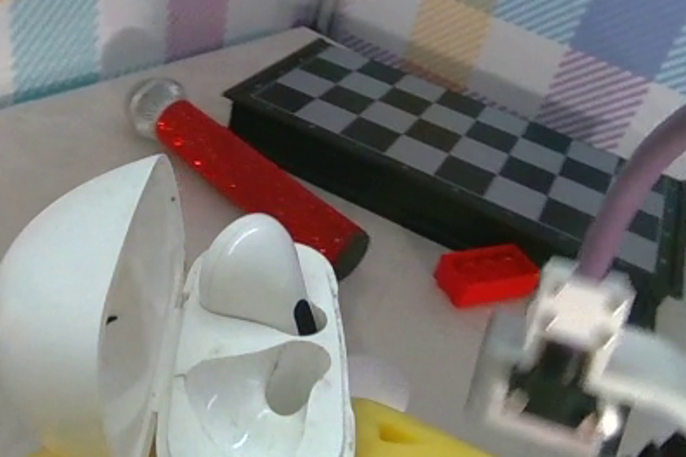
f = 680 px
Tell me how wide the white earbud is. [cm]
1.3 centimetres
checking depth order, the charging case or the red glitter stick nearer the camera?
the charging case
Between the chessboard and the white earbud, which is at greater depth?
the chessboard
